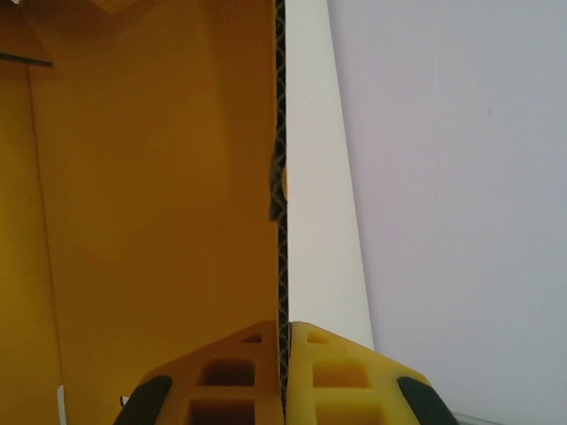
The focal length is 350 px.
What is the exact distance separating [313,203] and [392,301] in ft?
0.88

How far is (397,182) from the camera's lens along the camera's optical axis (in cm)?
47.5

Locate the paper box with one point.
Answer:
(151,177)

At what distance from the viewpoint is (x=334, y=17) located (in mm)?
436

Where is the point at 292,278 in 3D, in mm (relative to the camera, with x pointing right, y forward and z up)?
(7, 344, -66)

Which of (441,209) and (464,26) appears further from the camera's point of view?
(441,209)

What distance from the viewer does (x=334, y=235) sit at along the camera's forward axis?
44.4 cm

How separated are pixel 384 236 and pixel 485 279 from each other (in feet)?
0.47

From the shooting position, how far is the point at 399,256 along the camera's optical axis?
51.7cm

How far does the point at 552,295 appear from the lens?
1.398 feet

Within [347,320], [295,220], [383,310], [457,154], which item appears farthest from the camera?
[383,310]

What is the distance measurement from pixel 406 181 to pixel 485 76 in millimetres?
151

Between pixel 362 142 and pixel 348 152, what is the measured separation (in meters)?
0.03

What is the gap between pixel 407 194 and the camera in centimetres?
47.3

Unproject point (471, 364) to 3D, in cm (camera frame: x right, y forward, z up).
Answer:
(28.7, 52.8, -23.5)

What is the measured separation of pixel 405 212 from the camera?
485mm

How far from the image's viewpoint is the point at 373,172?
19.17 inches

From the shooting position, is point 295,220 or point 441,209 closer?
point 295,220
